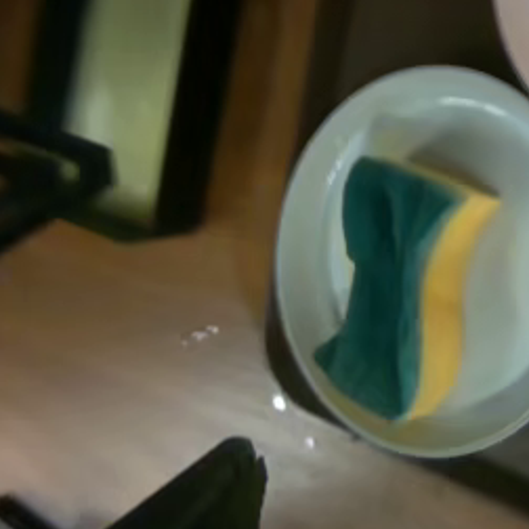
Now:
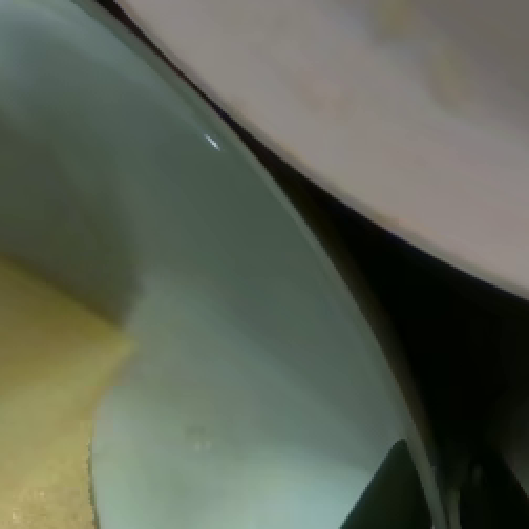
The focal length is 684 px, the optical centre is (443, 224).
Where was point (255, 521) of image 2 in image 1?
[526, 279]
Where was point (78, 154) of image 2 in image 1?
[488, 147]
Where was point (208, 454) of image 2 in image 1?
[514, 251]
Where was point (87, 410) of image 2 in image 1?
[476, 230]
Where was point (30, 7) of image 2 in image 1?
[482, 103]
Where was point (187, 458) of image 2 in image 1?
[506, 254]
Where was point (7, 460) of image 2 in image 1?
[458, 229]
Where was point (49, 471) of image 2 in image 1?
[460, 250]
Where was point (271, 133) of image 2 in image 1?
out of view
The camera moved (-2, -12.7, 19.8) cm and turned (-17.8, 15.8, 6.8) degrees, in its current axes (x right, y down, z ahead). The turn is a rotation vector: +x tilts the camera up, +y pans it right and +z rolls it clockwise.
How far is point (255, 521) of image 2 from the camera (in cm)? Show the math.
Same point in image 1: (526, 279)
Lens distortion: small
Corrected for the turn = (526, 279) rotated by (17.8, -15.8, -6.8) degrees = (328, 63)
Shift in y = 63 - 521 = -458 px
Pixels from centre = 63 - 224 = -161 px
Depth = (focal length * move down - pixels from centre * move ahead) / shift = (684 * (-12.7) - (-161) * 19.8) / (-458) = (-8686.8 - (-3187.8)) / (-458) = -5499 / (-458) = 12.0 cm
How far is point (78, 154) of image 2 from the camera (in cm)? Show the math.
Same point in image 1: (488, 147)
Lens distortion: small
Corrected for the turn = (488, 147) rotated by (17.8, -15.8, -6.8) degrees = (267, -83)
Shift in y = -83 - 154 = -237 px
Pixels from centre = -83 - 224 = -307 px
Depth = (focal length * move down - pixels from centre * move ahead) / shift = (684 * (-12.7) - (-307) * 19.8) / (-237) = (-8686.8 - (-6078.6)) / (-237) = -2608.2 / (-237) = 11.0 cm
